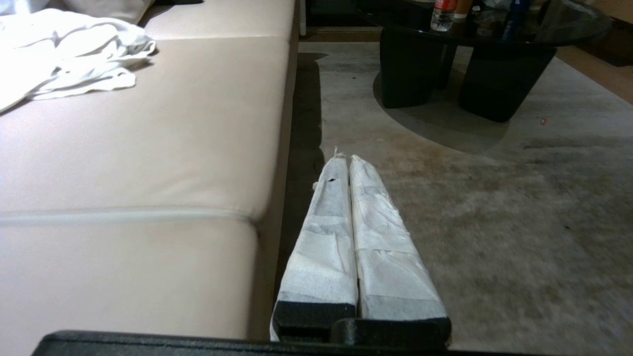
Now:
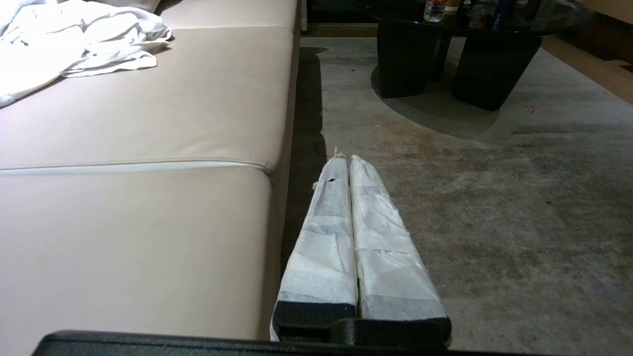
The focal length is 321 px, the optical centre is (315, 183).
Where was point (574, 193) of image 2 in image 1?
[594, 216]
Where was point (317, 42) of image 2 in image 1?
[317, 47]
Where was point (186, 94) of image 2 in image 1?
[165, 120]
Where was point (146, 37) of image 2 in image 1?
[127, 51]
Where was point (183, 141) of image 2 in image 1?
[156, 182]
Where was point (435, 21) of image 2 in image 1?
[443, 30]
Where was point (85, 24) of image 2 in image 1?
[58, 38]
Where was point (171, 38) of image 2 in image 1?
[154, 52]
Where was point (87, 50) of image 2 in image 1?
[58, 67]
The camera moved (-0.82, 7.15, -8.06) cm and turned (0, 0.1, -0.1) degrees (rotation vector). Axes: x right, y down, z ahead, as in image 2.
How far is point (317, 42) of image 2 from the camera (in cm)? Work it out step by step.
Match in image 1: (317, 47)
Lens distortion: small
Without the rotation = (317, 47) rotated by (0, -0.1, 0.1) degrees = (317, 47)
Disparity in y = 47 - 42 = 5 px, too small to triangulate
Depth by eye ≈ 216.5 cm
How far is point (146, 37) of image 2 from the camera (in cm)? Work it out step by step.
Match in image 1: (127, 51)
Lens distortion: small
Without the rotation = (127, 51) rotated by (0, -0.1, 0.1) degrees = (126, 51)
Disparity in x = 126 - 146 = -20 px
Pixels from centre = 126 - 315 = -189 px
Depth = (focal length · move right - pixels from centre · move ahead) / disparity = (321 · (-0.82) - (-189) · (-8.06)) / (-20) = (-263.22 - 1523.34) / (-20) = -1786.56 / (-20) = 89.3 cm
